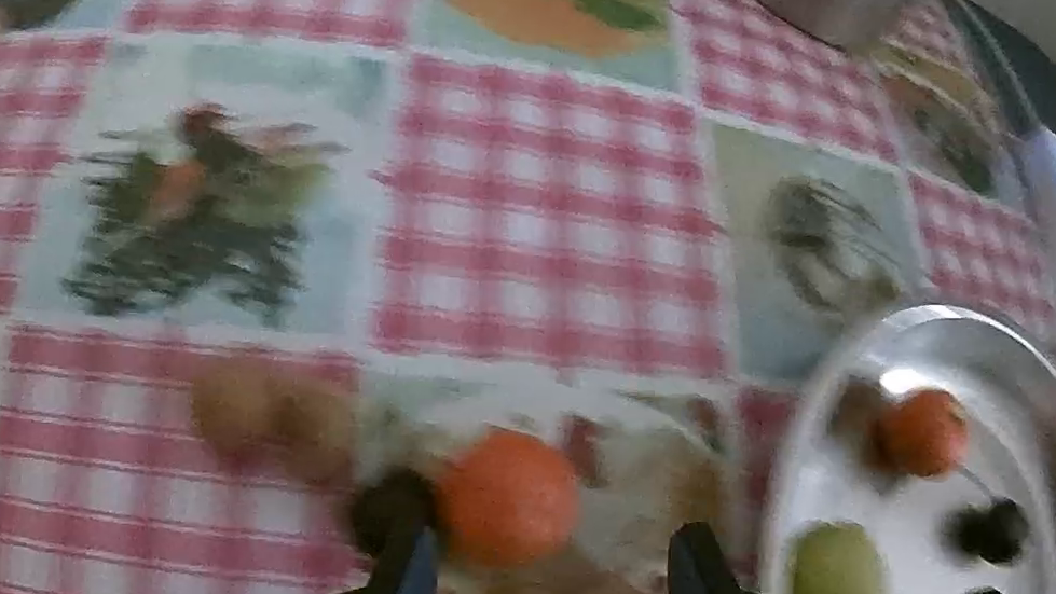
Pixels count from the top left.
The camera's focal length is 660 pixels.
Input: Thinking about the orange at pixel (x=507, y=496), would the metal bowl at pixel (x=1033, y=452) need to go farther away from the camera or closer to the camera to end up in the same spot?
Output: closer
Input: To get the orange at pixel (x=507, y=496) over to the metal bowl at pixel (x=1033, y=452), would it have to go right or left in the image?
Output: right
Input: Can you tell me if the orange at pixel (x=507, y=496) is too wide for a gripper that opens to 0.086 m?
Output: no
